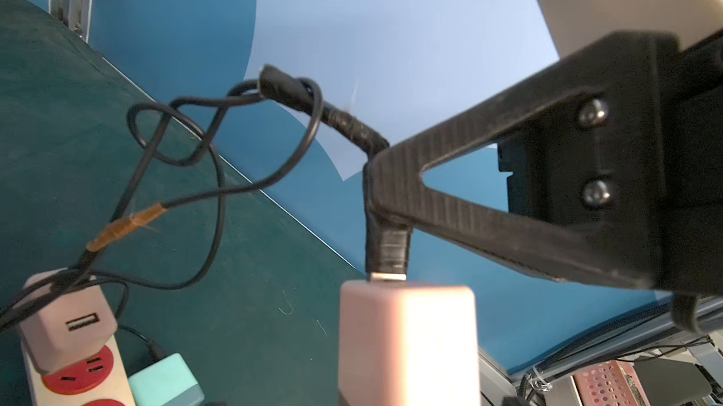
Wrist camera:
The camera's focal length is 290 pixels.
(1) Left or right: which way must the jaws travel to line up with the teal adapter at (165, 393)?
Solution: left
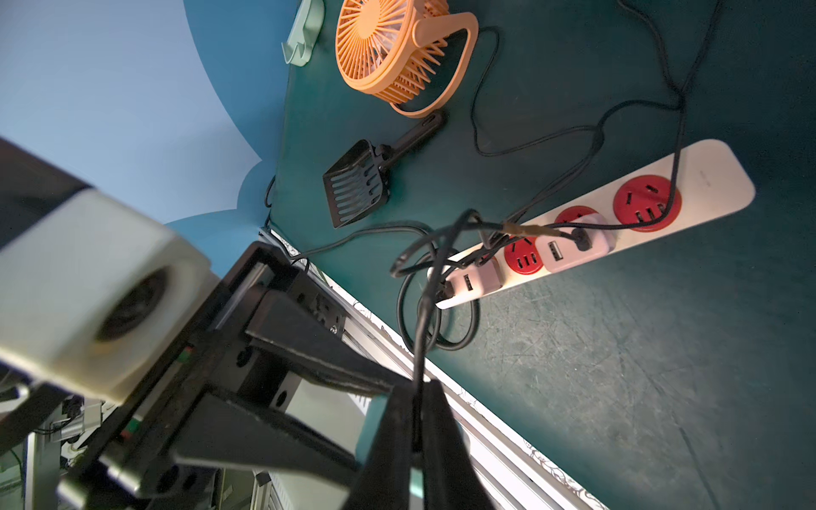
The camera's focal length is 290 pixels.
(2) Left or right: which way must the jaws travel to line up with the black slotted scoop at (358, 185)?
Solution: left
